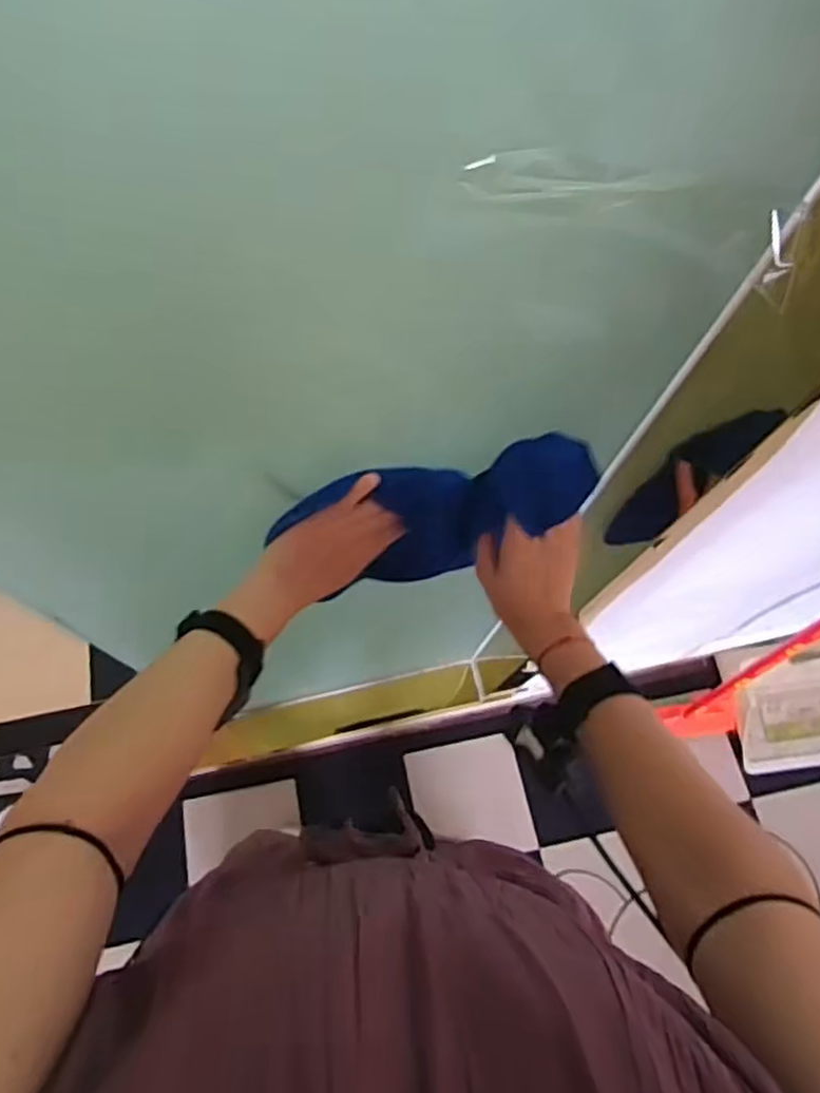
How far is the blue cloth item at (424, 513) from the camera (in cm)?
57.3
